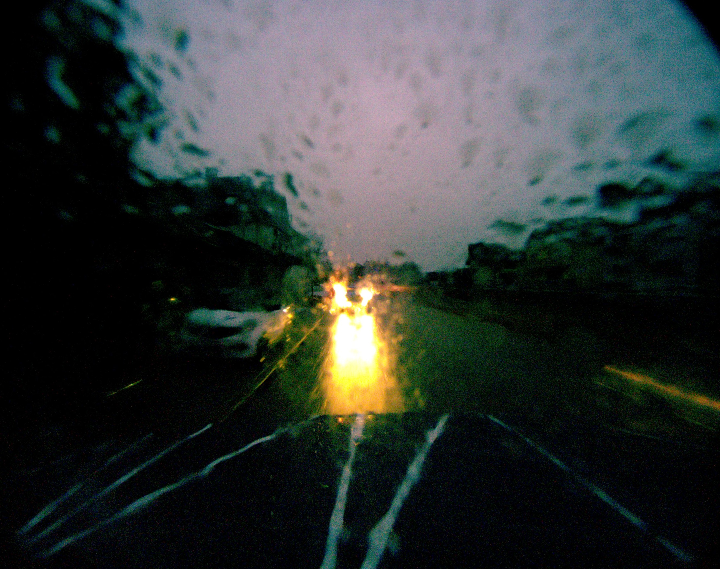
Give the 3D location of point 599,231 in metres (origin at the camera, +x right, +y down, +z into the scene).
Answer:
(24.42, -5.76, 25.98)

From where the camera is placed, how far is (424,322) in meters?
10.9

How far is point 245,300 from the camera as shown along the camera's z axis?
16.2 feet

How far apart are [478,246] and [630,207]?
4029 cm

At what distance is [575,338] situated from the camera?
6.54m

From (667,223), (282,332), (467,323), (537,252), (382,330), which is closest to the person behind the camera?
(282,332)

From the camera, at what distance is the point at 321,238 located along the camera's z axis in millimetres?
18263

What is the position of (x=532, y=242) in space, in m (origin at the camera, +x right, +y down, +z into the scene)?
(25.33, -6.60, 37.35)

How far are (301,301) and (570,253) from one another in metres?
32.0

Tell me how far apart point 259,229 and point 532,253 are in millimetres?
38600

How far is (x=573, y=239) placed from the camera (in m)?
29.7

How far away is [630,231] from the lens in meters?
23.2

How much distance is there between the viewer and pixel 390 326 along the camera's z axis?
1038 cm

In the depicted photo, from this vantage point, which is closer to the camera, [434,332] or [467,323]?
[434,332]

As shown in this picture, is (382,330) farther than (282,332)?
Yes

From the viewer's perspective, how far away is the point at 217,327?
474 cm

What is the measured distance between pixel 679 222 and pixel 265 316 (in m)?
30.6

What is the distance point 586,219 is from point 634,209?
1319 centimetres

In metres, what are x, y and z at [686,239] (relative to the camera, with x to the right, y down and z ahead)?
(24.47, -3.56, 19.01)

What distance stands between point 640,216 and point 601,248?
26.4ft

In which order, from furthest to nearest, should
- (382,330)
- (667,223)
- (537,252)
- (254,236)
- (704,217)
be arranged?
(537,252)
(667,223)
(704,217)
(254,236)
(382,330)

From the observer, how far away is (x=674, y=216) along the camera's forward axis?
1980 centimetres

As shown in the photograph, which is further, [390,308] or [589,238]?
[589,238]
